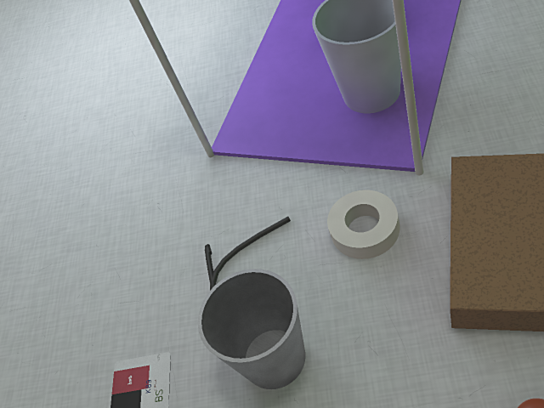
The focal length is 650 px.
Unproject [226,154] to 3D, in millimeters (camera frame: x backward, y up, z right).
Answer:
(-710, 54, -50)

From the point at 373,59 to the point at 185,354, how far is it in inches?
12.81

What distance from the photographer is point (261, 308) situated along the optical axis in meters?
0.543

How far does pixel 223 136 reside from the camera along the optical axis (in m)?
0.725

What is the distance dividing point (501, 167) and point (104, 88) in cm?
51.5

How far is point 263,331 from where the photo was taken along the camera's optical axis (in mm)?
564

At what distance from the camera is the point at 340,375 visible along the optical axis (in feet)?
1.735

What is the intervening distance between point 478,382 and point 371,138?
0.889 ft

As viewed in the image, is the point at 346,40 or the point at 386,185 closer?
the point at 386,185

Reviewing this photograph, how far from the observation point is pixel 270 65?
0.777 m

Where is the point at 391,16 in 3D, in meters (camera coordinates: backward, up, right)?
(-0.650, 0.188, 0.120)

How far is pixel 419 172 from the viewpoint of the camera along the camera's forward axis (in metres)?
0.626

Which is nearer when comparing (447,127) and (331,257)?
(331,257)

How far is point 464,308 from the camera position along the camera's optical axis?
499 millimetres

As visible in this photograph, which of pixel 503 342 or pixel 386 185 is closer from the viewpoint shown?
pixel 503 342

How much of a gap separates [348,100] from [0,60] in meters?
0.555

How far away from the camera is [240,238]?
63.9 centimetres

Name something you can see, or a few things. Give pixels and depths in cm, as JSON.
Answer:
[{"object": "cup", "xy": [364, 60], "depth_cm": 61.8}]
